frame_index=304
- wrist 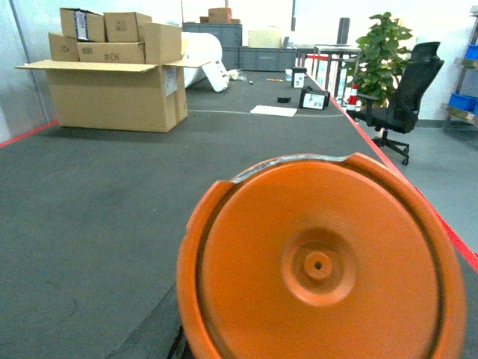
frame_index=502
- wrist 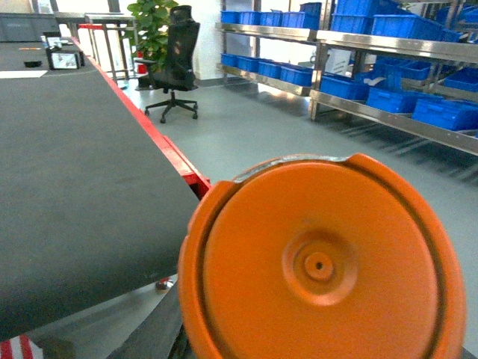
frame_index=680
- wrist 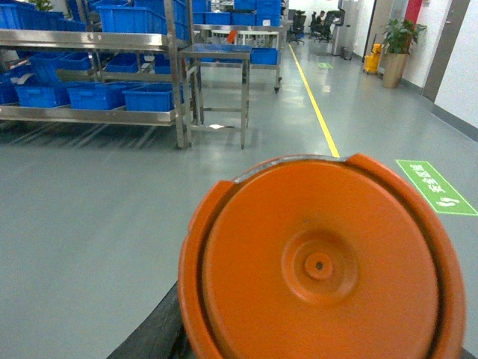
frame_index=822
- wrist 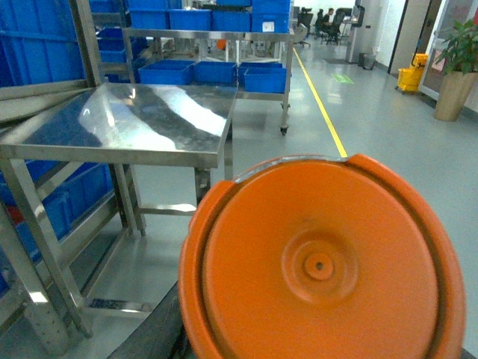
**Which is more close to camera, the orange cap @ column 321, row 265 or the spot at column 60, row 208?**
orange cap @ column 321, row 265

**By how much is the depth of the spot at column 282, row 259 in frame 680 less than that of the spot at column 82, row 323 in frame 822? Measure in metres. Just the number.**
0.972

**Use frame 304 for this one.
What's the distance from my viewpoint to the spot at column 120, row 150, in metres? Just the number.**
1.009

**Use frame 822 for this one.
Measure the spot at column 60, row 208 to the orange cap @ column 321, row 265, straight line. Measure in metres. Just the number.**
1.245

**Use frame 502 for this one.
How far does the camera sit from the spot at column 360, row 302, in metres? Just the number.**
0.066

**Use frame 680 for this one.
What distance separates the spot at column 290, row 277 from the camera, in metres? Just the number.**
0.077

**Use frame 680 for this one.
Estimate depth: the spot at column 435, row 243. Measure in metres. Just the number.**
0.069

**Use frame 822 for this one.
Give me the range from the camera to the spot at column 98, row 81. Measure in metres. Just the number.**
1.161

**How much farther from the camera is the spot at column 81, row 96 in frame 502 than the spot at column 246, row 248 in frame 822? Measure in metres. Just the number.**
1.024

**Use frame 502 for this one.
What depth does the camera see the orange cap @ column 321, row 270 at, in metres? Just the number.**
0.068

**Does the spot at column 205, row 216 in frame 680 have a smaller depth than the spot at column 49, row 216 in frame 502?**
Yes.

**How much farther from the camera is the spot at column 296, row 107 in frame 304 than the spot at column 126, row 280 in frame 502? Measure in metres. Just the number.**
1.183

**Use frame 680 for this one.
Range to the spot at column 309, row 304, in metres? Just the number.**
0.074

